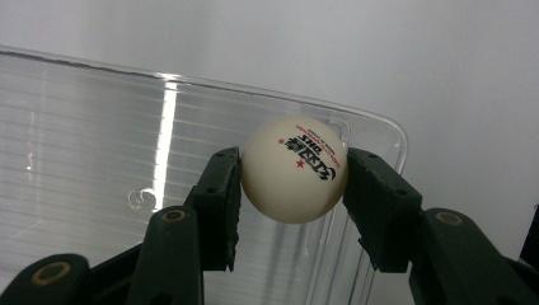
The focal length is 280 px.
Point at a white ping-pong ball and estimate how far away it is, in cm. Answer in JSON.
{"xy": [294, 169], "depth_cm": 8.0}
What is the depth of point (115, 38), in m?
0.178
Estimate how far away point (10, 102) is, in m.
0.188
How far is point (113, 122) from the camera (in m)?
0.187
